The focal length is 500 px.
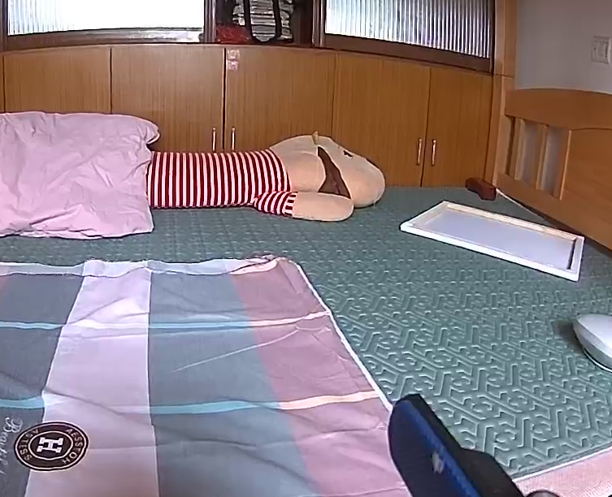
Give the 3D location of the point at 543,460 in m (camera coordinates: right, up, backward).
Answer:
(0.303, -0.246, -0.523)

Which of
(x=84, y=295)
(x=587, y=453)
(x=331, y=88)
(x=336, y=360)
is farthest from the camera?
(x=331, y=88)

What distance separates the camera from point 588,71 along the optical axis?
1.412 m

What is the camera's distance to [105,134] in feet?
4.131

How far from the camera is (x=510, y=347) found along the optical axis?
0.778 m

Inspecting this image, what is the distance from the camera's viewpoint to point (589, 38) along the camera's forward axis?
54.30 inches

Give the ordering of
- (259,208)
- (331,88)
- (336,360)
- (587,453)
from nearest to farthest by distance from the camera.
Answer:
(587,453)
(336,360)
(259,208)
(331,88)

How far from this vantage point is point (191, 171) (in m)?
1.344

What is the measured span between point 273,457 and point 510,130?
1.743 m

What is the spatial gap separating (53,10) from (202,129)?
2.312 ft

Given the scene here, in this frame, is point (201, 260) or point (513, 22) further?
point (513, 22)

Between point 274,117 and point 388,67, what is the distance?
47.4 centimetres

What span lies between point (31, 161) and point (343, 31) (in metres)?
1.181

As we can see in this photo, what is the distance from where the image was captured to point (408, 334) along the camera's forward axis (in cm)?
79.4

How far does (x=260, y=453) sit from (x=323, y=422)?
0.093 m

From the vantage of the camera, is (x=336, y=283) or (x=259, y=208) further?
(x=259, y=208)

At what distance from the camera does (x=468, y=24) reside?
180.3cm

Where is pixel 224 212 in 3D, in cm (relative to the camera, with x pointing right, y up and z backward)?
(-22.0, 9.9, -134.8)

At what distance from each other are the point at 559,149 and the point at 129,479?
5.346 ft

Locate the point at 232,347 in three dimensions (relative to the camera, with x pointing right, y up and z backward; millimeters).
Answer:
(-102, -141, -699)

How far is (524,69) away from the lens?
1736 mm

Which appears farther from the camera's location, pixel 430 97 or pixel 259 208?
pixel 430 97

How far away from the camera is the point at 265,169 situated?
4.600 ft
